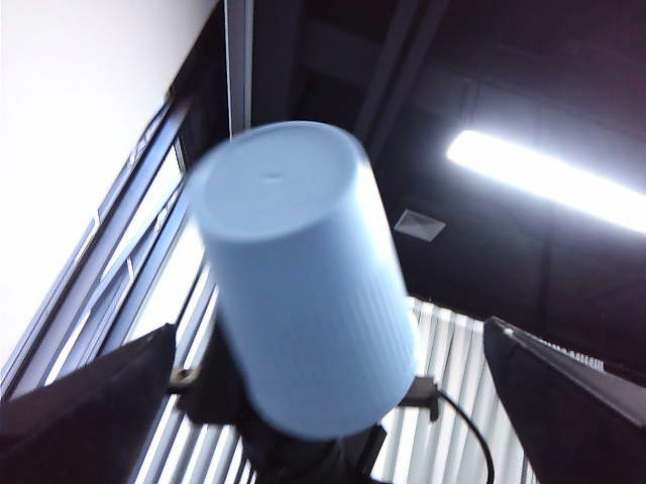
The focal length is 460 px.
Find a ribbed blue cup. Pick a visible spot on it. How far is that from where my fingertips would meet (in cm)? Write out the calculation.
Where the fingertips would meet: at (330, 335), depth ≈ 13.3 cm
Ribbed blue cup: at (288, 209), depth ≈ 14.9 cm
Ahead = object depth − fingertip depth = 14.9 − 13.3 = 1.6 cm
Right of the fingertips ≈ -1.4 cm
Down from the fingertips ≈ -3.8 cm
Distance = √(ahead² + right² + down²) = √(1.6² + (-1.4)² + (-3.8)²) = 4.4 cm
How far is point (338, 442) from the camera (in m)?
0.254
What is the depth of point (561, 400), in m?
0.097
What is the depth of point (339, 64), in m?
2.512
